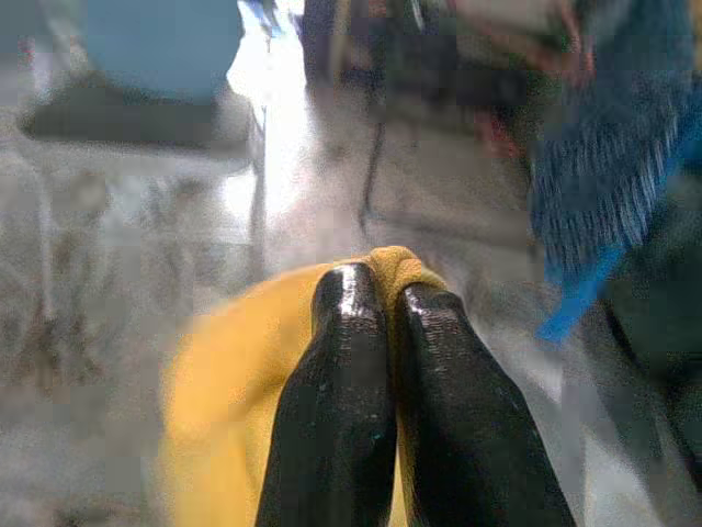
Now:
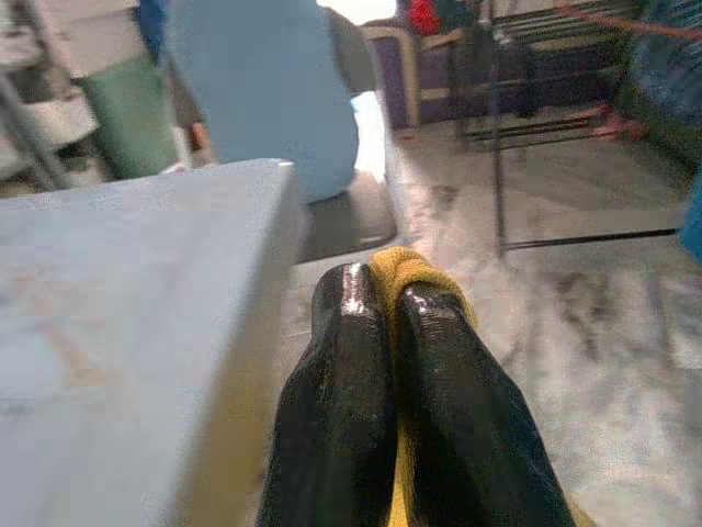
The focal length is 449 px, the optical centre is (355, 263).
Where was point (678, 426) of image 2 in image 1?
hidden
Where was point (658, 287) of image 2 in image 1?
[478, 282]
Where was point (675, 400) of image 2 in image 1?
hidden
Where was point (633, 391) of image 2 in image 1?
hidden
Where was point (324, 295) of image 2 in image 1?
on the gripper
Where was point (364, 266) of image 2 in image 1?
on the gripper
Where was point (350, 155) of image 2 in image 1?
[227, 70]
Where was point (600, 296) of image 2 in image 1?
hidden
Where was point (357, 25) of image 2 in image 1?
out of view
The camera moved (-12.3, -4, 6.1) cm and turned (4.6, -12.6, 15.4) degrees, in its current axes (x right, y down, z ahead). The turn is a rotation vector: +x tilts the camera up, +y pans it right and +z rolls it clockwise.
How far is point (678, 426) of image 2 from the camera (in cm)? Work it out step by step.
Same point in image 1: hidden, so can't triangulate
Depth by eye ~ 83.7 cm
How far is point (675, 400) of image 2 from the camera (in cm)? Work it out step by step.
Same point in image 1: hidden, so can't triangulate
Depth by eye ~ 87.7 cm
